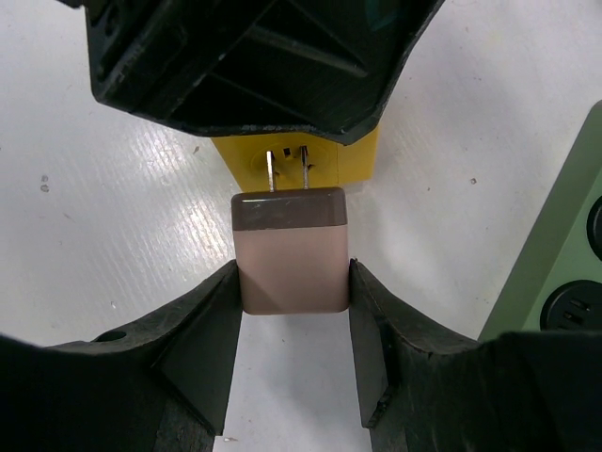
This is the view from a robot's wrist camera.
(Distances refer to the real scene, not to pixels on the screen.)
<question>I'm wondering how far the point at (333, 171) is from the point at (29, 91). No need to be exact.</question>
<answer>17 centimetres.</answer>
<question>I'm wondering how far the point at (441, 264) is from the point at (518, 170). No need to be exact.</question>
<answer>6 centimetres.</answer>
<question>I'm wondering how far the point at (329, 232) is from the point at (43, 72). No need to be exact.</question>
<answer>18 centimetres.</answer>
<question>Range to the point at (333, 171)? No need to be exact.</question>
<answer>15 centimetres.</answer>
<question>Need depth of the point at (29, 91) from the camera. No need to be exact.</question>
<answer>20 centimetres.</answer>
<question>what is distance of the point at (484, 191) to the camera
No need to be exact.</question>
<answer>19 centimetres.</answer>
